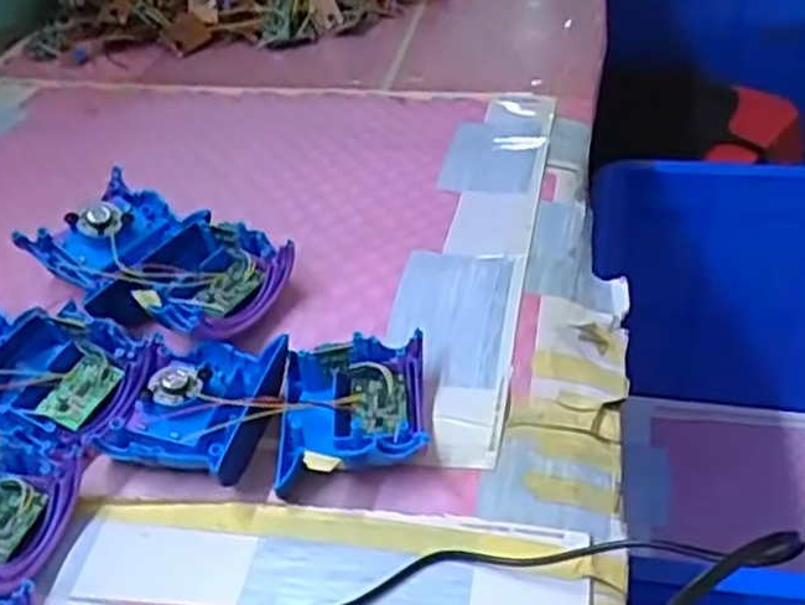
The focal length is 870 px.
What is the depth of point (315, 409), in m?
0.451
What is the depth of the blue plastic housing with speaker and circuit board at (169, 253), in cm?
54.0
